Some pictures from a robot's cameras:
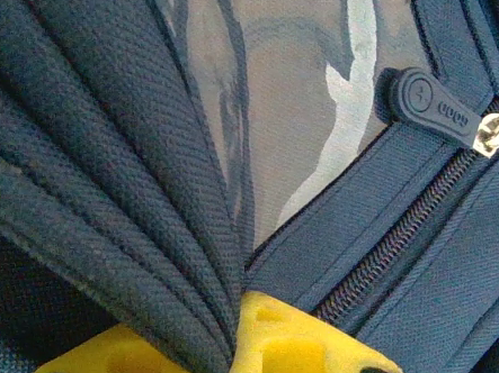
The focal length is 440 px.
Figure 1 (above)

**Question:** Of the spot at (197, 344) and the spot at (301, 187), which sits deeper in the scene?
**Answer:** The spot at (301, 187).

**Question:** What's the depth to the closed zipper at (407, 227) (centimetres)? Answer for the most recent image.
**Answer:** About 11.7 centimeters.

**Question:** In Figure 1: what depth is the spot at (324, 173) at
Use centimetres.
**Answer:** About 10.8 centimeters.

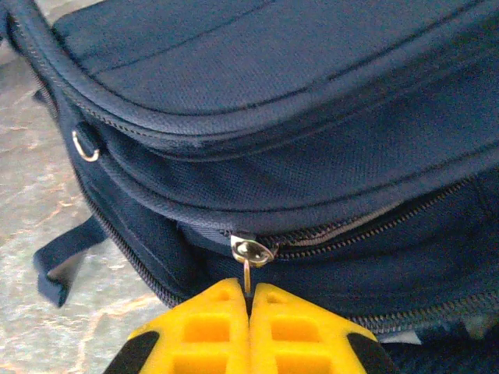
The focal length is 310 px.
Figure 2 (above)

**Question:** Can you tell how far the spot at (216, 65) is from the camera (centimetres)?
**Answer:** About 9.9 centimeters.

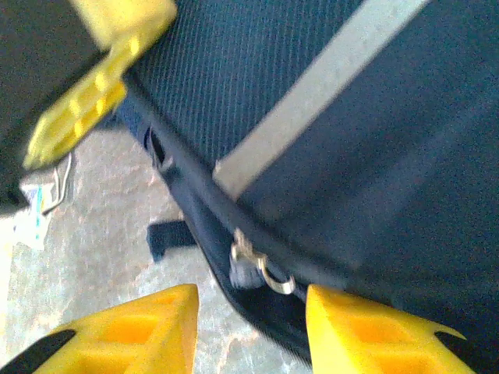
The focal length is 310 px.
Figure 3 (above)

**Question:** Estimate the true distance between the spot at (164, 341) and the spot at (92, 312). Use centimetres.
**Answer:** About 33.8 centimeters.

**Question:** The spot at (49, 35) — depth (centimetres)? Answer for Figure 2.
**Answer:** About 12.0 centimeters.

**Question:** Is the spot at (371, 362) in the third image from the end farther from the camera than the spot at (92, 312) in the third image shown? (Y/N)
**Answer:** N.

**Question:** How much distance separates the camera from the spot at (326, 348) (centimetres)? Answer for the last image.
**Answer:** About 7.1 centimeters.

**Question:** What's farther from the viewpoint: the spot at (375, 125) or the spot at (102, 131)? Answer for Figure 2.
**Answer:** The spot at (102, 131).

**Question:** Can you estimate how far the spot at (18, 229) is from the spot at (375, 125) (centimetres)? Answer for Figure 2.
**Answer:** About 29.5 centimeters.

